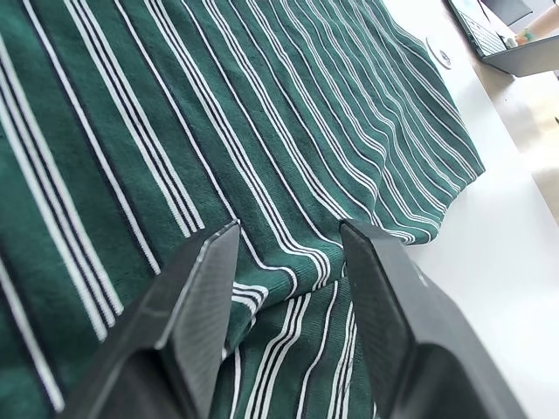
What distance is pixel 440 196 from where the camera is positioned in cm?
24.2

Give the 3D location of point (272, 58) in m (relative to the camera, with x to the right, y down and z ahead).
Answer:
(-0.008, -0.115, 0.187)

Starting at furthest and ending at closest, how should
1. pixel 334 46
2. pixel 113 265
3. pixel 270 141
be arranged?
pixel 334 46 > pixel 270 141 > pixel 113 265

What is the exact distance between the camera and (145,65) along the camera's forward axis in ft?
0.431

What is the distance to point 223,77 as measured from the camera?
157 millimetres

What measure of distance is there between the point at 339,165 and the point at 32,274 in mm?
162

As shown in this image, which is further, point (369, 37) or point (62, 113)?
point (369, 37)

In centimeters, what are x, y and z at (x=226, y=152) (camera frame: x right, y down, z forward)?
(-3.0, -3.7, 14.0)

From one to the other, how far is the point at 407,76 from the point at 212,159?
0.901ft

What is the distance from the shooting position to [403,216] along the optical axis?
0.199 m

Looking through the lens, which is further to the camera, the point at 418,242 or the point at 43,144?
the point at 418,242

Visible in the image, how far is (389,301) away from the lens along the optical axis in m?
0.059

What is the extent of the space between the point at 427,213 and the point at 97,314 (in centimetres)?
22.6

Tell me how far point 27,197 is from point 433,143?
12.44 inches

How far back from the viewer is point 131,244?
103 mm

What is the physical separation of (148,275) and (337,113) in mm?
173

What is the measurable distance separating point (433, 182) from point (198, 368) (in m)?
0.256

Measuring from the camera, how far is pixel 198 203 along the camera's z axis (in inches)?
4.64

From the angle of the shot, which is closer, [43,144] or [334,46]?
[43,144]

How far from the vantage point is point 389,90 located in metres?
0.268

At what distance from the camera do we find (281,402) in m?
0.113

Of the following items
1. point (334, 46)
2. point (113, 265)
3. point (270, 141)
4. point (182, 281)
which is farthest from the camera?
point (334, 46)

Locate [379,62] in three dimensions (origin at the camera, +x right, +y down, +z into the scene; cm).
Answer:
(10.1, -16.7, 27.9)
